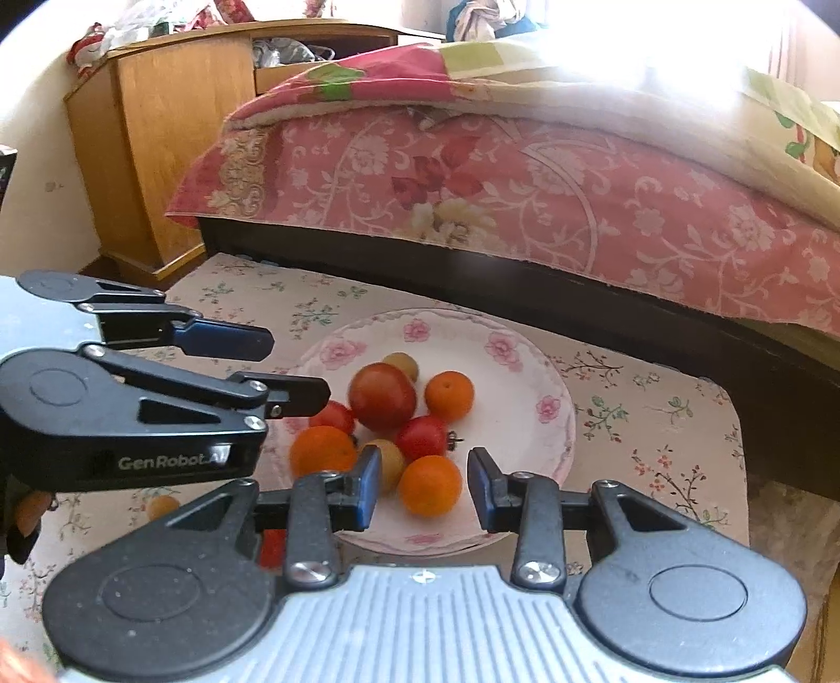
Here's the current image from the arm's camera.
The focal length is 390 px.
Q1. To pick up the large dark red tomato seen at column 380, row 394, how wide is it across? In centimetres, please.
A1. About 3.9 cm

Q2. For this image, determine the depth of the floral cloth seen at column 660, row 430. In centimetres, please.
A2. About 24.1 cm

